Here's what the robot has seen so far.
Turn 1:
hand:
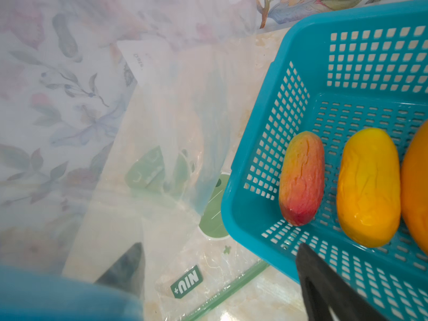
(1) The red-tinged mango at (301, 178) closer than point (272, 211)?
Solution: Yes.
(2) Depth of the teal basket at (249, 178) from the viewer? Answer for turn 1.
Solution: ~215 millimetres.
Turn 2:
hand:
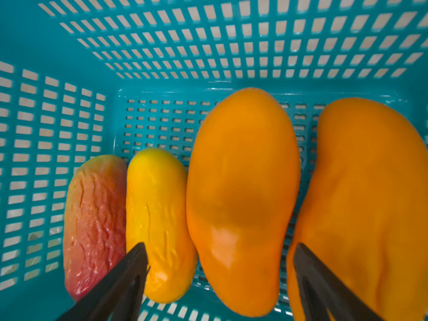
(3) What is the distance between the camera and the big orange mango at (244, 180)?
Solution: ~103 millimetres.
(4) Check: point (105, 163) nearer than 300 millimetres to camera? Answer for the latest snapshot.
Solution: Yes.
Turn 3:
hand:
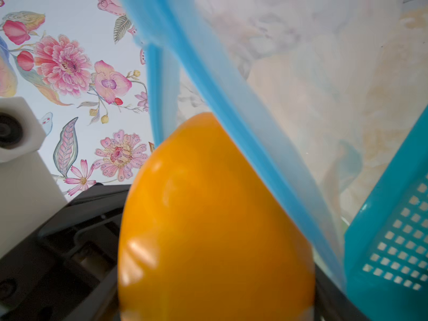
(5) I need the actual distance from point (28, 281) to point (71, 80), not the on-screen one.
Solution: ~545 millimetres.
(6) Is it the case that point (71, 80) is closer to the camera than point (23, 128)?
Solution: No.
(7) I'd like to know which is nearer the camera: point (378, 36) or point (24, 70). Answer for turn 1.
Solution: Point (378, 36).
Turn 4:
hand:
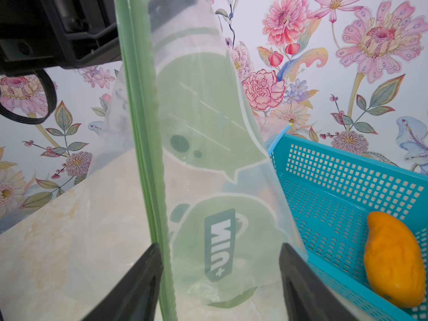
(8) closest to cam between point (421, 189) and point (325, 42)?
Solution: Point (421, 189).
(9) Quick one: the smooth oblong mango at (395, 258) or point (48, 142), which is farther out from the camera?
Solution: Point (48, 142).
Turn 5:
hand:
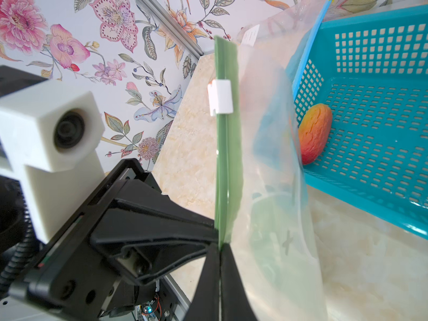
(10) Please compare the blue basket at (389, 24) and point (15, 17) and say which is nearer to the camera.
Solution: The blue basket at (389, 24).
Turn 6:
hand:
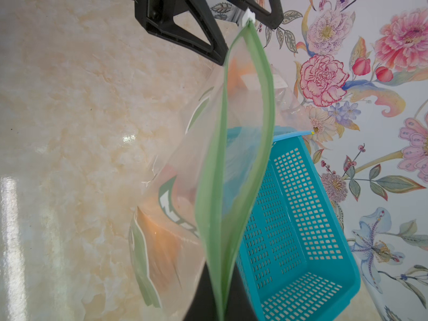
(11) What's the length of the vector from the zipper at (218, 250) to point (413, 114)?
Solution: ~539 millimetres.
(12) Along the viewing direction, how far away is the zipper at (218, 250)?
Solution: ~85 millimetres.
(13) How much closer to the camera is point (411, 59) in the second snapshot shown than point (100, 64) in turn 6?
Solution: 316 millimetres.
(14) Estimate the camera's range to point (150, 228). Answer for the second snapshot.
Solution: ~131 millimetres.
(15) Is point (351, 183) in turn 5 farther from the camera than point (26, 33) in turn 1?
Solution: No.
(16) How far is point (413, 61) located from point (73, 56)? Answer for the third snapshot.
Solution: ~686 millimetres.
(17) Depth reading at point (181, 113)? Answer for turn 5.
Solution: ~729 millimetres.
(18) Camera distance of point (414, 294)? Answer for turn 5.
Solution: ~224 millimetres.
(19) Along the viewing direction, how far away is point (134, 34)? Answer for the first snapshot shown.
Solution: ~569 millimetres.
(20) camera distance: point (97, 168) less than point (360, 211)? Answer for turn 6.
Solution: Yes.
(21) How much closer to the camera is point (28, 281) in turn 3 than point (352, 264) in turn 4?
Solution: 224 millimetres.
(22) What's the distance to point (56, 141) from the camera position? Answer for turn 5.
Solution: ~84 millimetres.
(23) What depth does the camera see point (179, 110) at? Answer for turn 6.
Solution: ~466 millimetres.
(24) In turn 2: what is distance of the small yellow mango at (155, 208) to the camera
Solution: ~131 millimetres.
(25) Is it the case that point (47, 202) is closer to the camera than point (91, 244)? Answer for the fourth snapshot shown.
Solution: No.
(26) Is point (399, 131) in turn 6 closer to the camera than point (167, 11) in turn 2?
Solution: No.
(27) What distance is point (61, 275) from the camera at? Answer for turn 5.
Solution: ~93 millimetres.
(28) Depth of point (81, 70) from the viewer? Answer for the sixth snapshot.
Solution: ~404 millimetres.
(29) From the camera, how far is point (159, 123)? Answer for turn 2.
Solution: ~193 millimetres.
